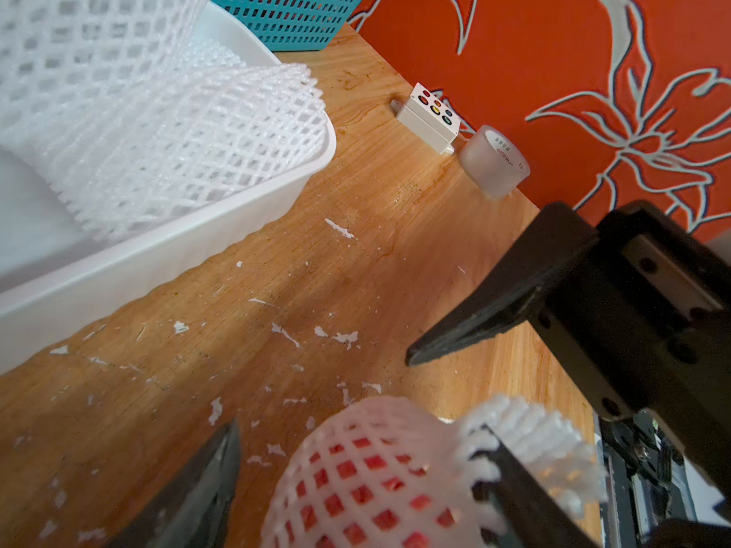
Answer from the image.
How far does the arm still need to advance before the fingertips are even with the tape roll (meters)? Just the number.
0.378

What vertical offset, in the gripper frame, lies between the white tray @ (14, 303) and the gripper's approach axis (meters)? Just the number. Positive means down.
-0.040

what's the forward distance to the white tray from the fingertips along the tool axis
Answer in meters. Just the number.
0.009

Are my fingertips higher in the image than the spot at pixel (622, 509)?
yes

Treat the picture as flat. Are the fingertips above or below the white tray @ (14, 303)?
below

